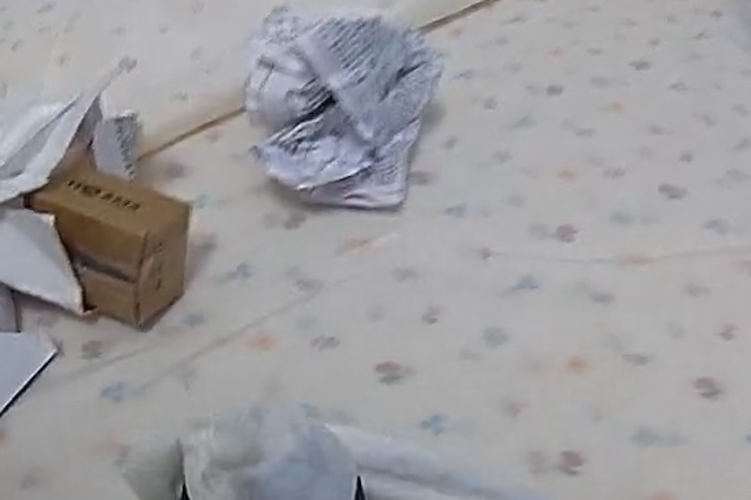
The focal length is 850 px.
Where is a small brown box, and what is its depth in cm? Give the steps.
Location: (121, 232)
Edges: (84, 301), (128, 181)
Span in the image = √((128 − 84)² + (301 − 181)²) = 128 px
Real span ≈ 3.8 cm
Distance from the camera = focal length × real span ÷ span in the image = 850 × 3.8 ÷ 128 = 25.2 cm
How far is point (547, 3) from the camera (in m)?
0.38
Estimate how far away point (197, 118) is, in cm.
32.5
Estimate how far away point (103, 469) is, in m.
0.22
